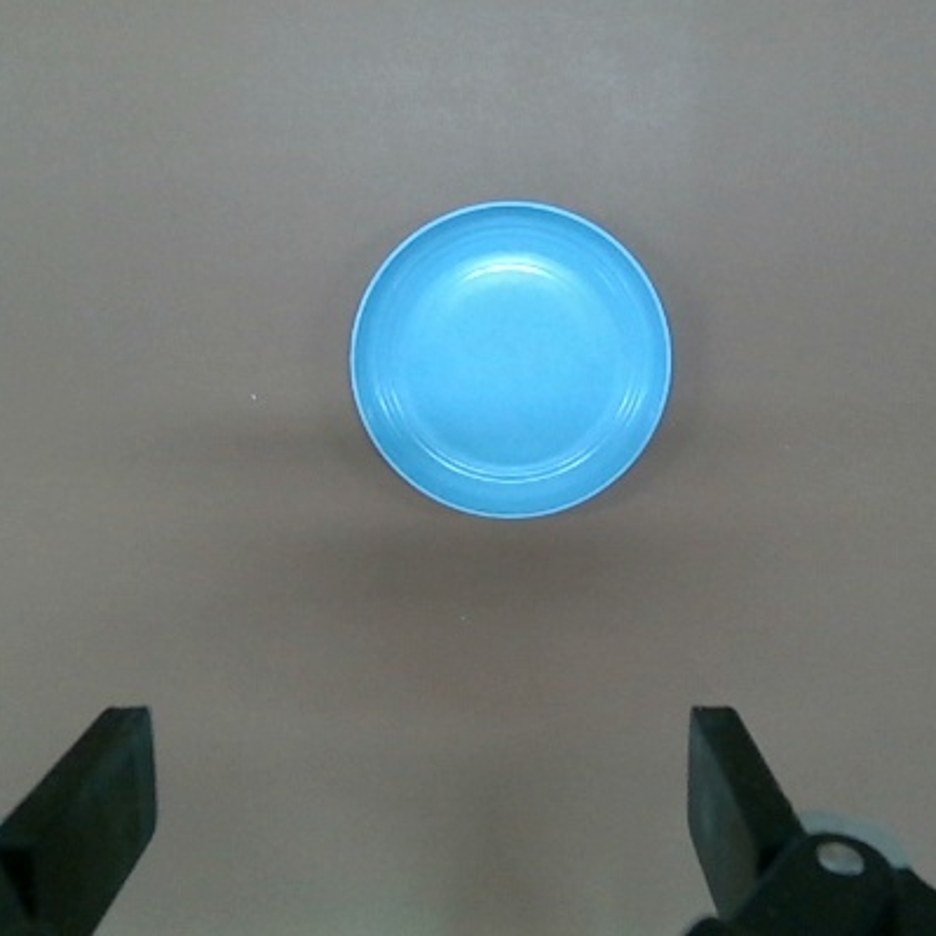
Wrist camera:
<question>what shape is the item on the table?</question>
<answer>It's round, with a raised rim.</answer>
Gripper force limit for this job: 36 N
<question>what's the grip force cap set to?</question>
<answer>36 N</answer>
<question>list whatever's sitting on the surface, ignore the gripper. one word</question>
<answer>Plate</answer>
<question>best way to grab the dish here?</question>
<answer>Pinch it gently by the rim</answer>
<question>I want to touch the blue plate at (512, 360). How should I move, in my own frame? Give it in mm. Use a full sentence.</question>
<answer>Go 29 mm to the right, 40 mm up and 418 mm forward.</answer>
